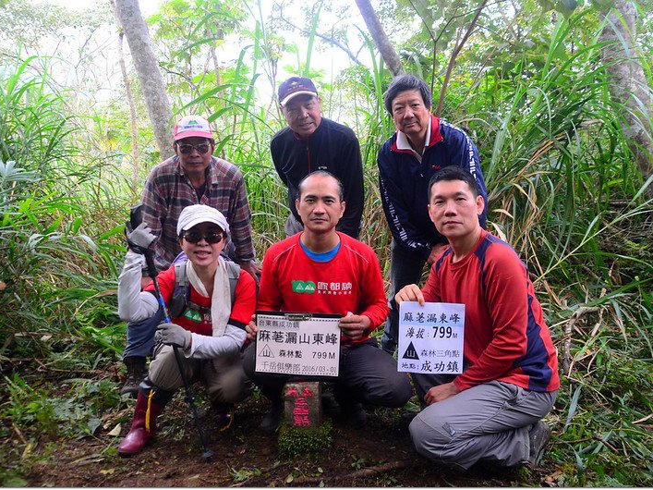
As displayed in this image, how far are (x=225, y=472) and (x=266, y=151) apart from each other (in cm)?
293

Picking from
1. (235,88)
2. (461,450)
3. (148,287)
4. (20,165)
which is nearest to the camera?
(461,450)

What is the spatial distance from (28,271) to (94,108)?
254 centimetres

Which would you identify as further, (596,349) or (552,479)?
(596,349)

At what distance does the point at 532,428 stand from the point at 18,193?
346cm

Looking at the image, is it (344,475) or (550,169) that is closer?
(344,475)

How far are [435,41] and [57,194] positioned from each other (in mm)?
3180

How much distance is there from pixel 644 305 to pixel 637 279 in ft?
0.60

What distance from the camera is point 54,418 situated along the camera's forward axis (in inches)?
89.6

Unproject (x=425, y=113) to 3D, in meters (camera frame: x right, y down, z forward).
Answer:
(0.53, -0.71, 2.50)

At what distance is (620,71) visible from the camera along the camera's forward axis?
3.74 metres

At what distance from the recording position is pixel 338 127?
2.85 m

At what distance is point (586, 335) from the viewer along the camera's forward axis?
9.71 ft

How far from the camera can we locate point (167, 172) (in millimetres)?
2629

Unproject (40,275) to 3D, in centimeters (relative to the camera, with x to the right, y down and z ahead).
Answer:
(-194, 20, 313)

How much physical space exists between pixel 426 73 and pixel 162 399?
134 inches

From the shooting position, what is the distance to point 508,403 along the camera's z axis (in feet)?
6.23

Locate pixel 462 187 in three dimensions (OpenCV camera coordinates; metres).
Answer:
(0.59, -0.25, 2.02)

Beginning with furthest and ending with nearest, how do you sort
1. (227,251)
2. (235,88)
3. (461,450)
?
(235,88), (227,251), (461,450)

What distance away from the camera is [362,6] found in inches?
141

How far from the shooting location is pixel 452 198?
202 cm

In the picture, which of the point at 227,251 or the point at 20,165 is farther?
the point at 20,165

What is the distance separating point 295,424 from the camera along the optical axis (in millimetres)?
2077
